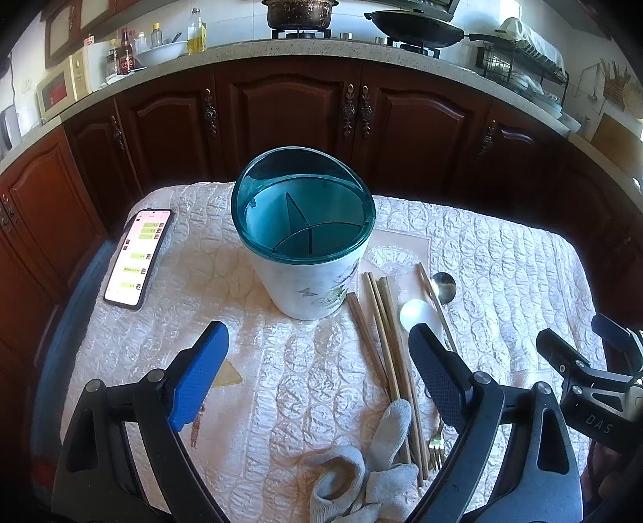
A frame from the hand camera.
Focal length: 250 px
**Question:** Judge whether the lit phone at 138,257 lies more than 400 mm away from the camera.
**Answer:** no

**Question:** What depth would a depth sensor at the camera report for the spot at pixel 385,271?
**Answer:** 308 mm

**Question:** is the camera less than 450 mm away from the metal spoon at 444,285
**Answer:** yes

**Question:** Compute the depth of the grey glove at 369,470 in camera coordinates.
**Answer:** 152 mm

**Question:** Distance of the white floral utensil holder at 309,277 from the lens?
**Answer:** 190 mm

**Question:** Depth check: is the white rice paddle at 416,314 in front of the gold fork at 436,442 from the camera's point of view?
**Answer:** no

